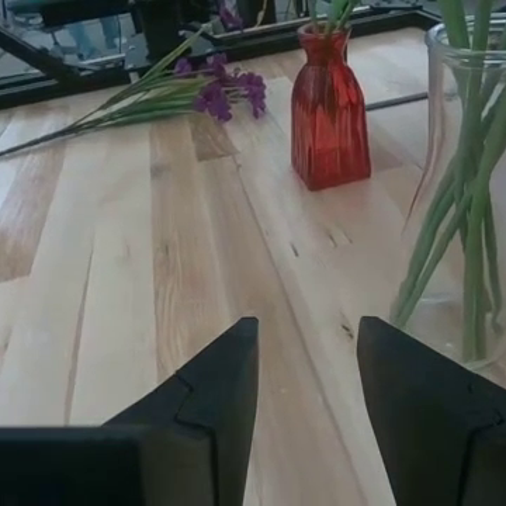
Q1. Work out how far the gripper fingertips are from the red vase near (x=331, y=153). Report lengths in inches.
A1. 10

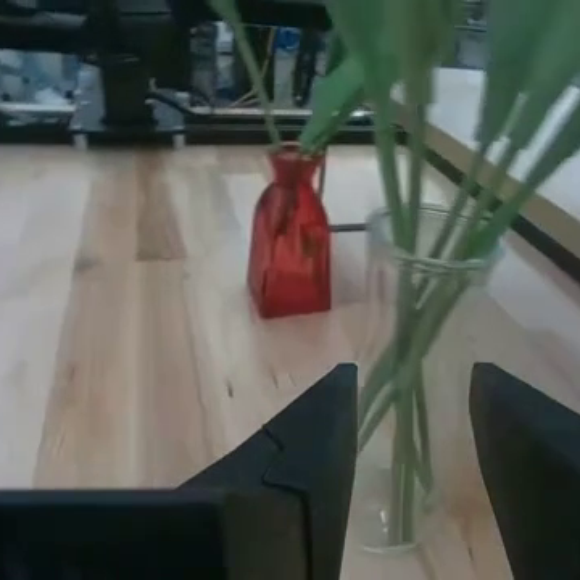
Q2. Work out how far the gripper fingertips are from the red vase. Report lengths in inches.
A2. 10

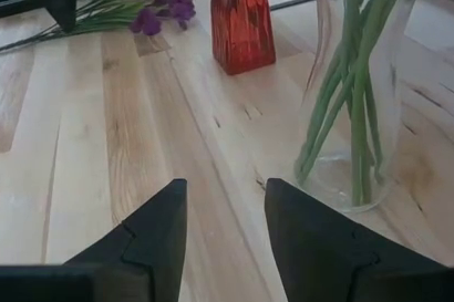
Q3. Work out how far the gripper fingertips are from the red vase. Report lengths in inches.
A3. 10

